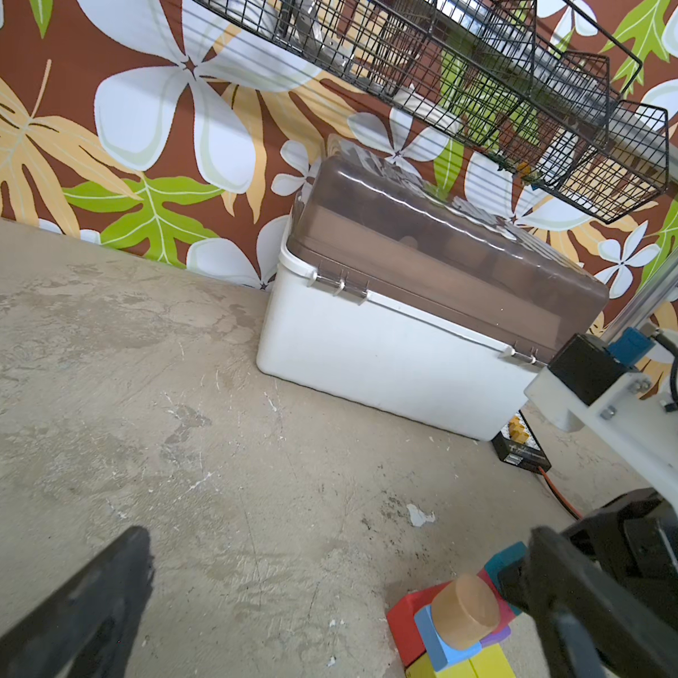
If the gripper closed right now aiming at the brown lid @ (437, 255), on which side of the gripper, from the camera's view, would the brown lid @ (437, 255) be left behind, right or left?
Right
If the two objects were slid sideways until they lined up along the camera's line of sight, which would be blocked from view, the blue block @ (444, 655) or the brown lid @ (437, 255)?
The brown lid
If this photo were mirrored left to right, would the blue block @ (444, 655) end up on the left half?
Yes
